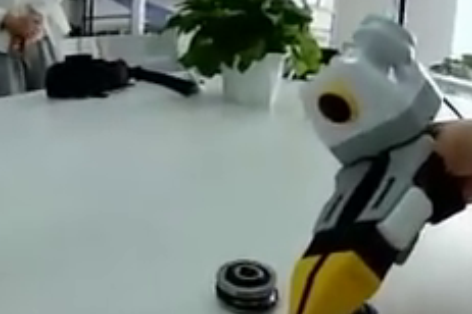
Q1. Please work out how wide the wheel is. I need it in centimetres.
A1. 4.1

